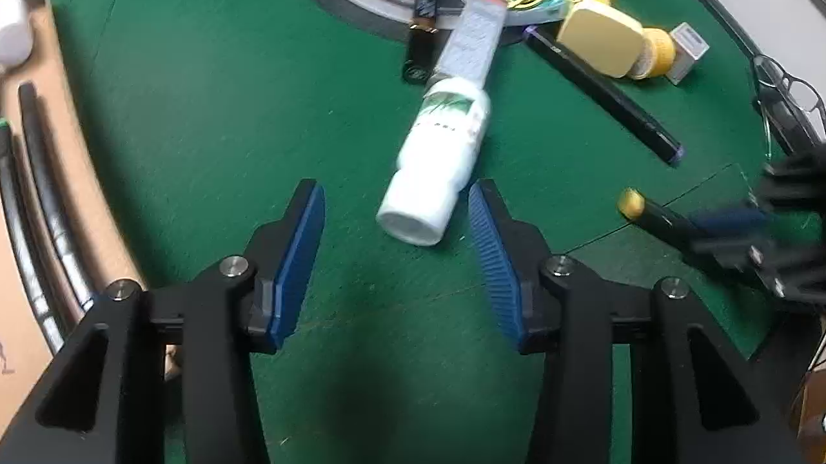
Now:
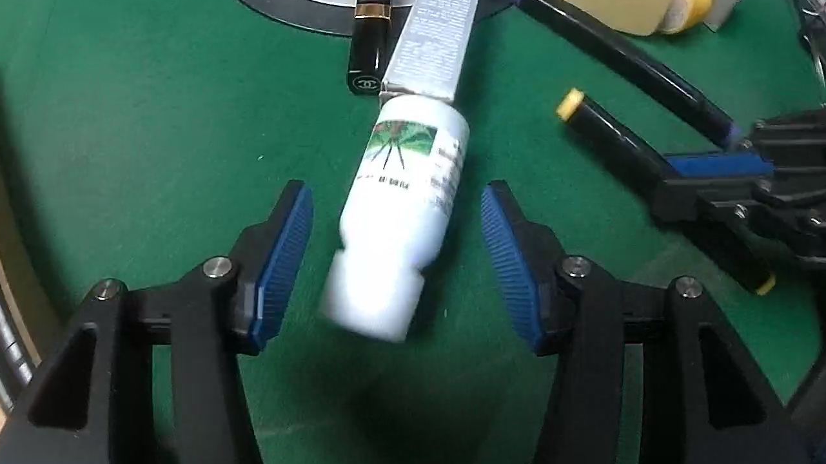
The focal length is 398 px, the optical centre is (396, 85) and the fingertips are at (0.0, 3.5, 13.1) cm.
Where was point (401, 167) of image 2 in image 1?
[450, 118]
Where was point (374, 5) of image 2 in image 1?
[426, 21]
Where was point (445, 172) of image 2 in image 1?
[476, 129]
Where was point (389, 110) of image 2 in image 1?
[440, 86]
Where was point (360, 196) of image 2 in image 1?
[419, 136]
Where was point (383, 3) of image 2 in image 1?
[432, 21]
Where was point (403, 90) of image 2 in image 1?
[450, 76]
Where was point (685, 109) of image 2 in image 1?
[643, 133]
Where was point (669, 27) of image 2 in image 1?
[637, 73]
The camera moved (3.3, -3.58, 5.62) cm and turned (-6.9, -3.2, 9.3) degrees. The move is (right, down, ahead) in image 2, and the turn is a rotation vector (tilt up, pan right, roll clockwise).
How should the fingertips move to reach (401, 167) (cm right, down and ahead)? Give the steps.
Match in image 1: (450, 118)
Lens distortion: small
Without the rotation = (450, 118) rotated by (6.9, 3.2, -9.3) degrees = (473, 59)
Parallax in y = 59 - 167 = -108 px
Pixels from centre = 59 - 85 = -26 px
Depth = (focal length × move down - pixels from centre × move ahead) / parallax = (398 × (-3.58) - (-26) × 5.62) / (-108) = (-1424.84 - (-146.12)) / (-108) = -1278.72 / (-108) = 11.8 cm
Right of the camera = (x - centre x) × depth / focal length = (401 - 396) × 11.8 / 398 = 0.1 cm
Down from the camera = (y - centre y) × depth / focal length = (167 - 85) × 11.8 / 398 = 2.4 cm
Offset = (right, down, depth) - fingertips = (0.1, 2.4, 11.8) - (0.0, 3.5, 13.1) = (0.1, -1.1, -1.3) cm
Between the fingers? maybe
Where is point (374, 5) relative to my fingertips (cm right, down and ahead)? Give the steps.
Match in image 1: (426, 21)
Lens distortion: small
Without the rotation = (426, 21) rotated by (6.9, 3.2, -9.3) degrees = (434, -36)
Parallax in x = 434 - 374 = 60 px
Pixels from centre = 434 - 396 = 38 px
Depth = (focal length × move right - pixels from centre × move ahead) / parallax = (398 × 3.3 - 38 × 5.62) / 60 = (1313.4 - 213.56) / 60 = 1099.84 / 60 = 18.3 cm
Right of the camera = (x - centre x) × depth / focal length = (374 - 396) × 18.3 / 398 = -1.0 cm
Down from the camera = (y - centre y) × depth / focal length = (5 - 85) × 18.3 / 398 = -3.7 cm
Offset = (right, down, depth) - fingertips = (-1.0, -3.7, 18.3) - (0.0, 3.5, 13.1) = (-1.0, -7.2, 5.2) cm
Between the fingers? no
